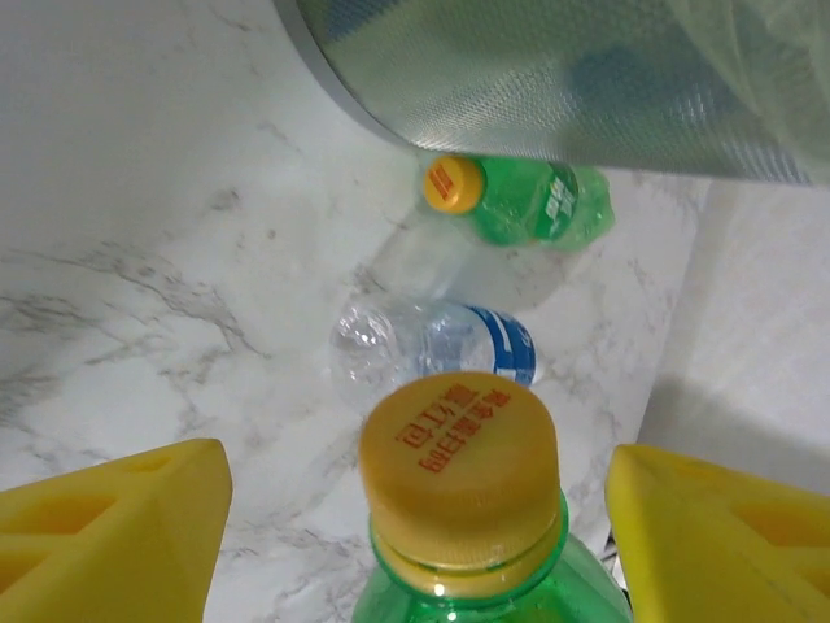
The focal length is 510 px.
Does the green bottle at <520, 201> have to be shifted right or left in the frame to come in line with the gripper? left
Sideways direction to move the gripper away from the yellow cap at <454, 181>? left
